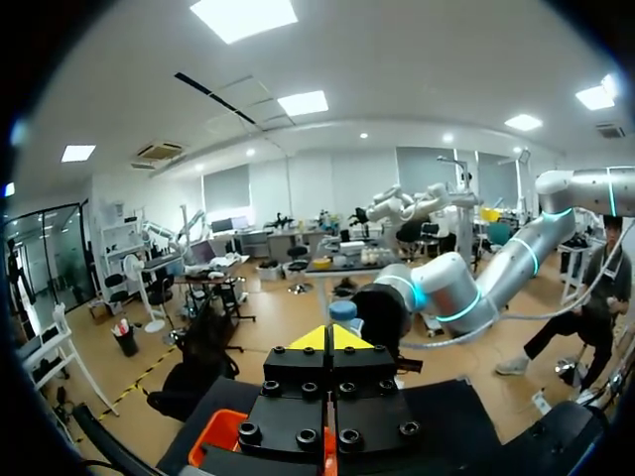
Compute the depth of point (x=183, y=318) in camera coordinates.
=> 218.3 cm
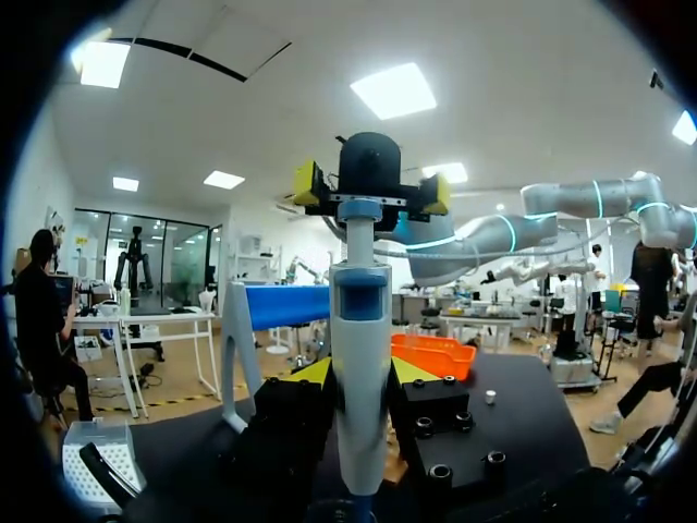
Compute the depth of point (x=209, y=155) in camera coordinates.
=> 235.8 cm
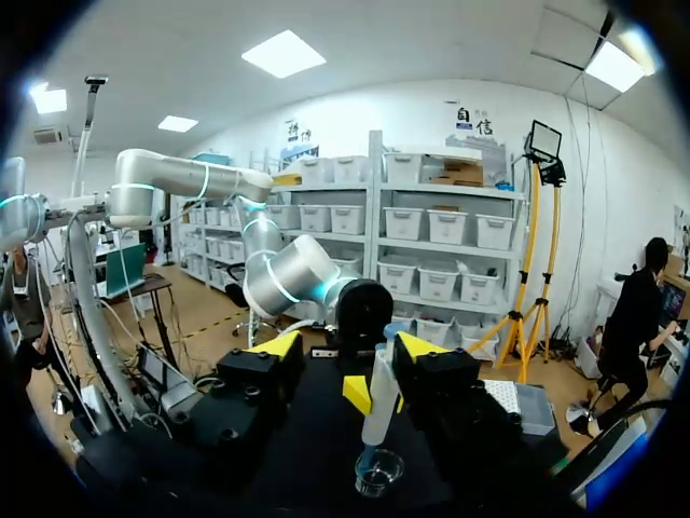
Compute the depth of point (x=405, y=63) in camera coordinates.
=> 155.6 cm
